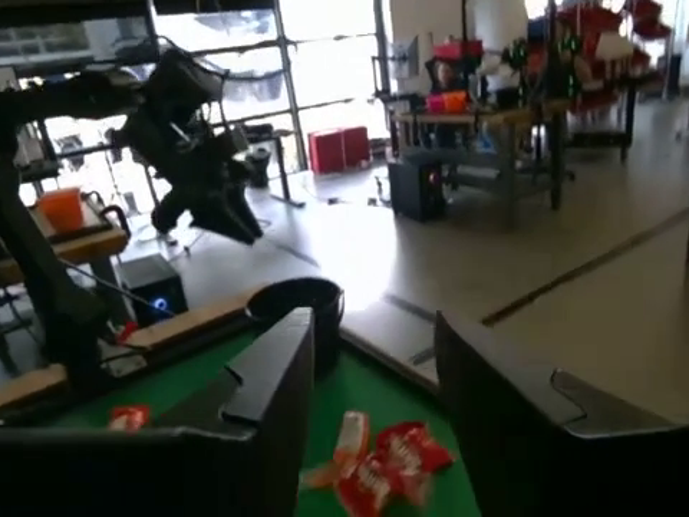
Q1. How far is the spot at pixel (x=424, y=292) from me, looking through this camera?
A) 0.56 m
B) 2.71 m
C) 5.95 m
D) 1.23 m
A1. B

Q2. How far is the spot at pixel (x=623, y=129) from me, looking through this camera?
A) 1.04 m
B) 2.84 m
C) 4.70 m
D) 1.71 m
A2. C

Q3. How far is the spot at pixel (x=531, y=490) from me, looking through this camera?
A) 0.14 m
B) 0.60 m
C) 0.07 m
D) 0.29 m
A3. C

Q4. How far is the spot at pixel (x=317, y=196) from me, looking through this camera?
A) 4.81 m
B) 2.41 m
C) 1.21 m
A4. A

Q5. How far is the spot at pixel (x=441, y=102) from me, looking through this camera?
A) 3.76 m
B) 6.93 m
C) 12.78 m
D) 2.04 m
A5. A

Q6. How far is the spot at pixel (x=543, y=233) from me, looking through this camera?
A) 4.97 m
B) 3.29 m
A6. B

Q7. Estimate depth: the spot at pixel (x=0, y=341).
A) 4.44 m
B) 2.47 m
A7. B

Q8. Work out how far the spot at pixel (x=531, y=490) is from the spot at pixel (x=441, y=102).
A) 2.03 m
B) 3.98 m
C) 1.03 m
A8. B

